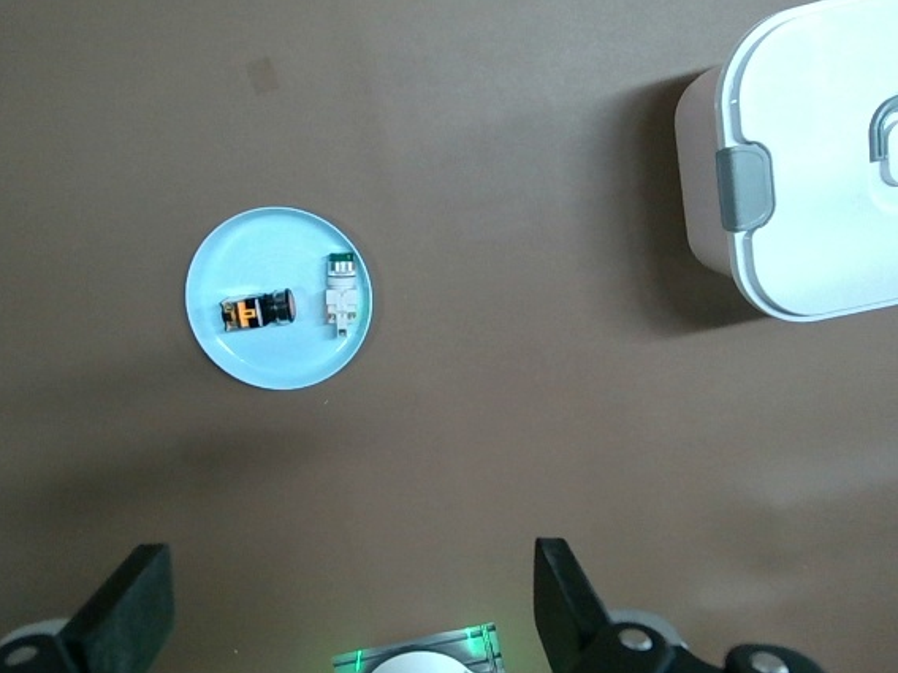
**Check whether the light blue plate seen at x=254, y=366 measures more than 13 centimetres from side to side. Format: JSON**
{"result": true}

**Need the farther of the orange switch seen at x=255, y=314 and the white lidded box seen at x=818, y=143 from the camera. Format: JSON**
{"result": "orange switch"}

